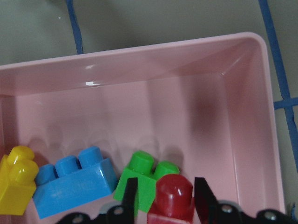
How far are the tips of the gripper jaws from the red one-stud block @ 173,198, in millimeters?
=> 14
